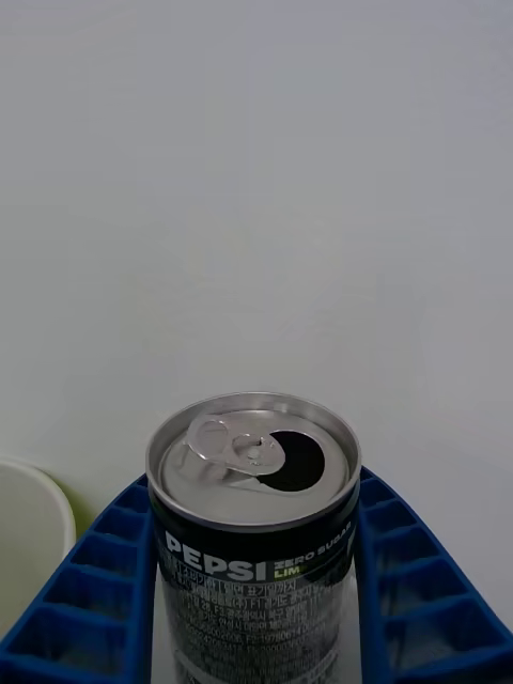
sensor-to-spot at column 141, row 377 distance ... 24.8 cm.
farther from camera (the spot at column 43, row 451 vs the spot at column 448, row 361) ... The spot at column 43, row 451.
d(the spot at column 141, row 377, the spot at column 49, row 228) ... 9.7 cm.
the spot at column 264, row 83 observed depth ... 19.6 cm.
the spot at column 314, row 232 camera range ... 20.9 cm.
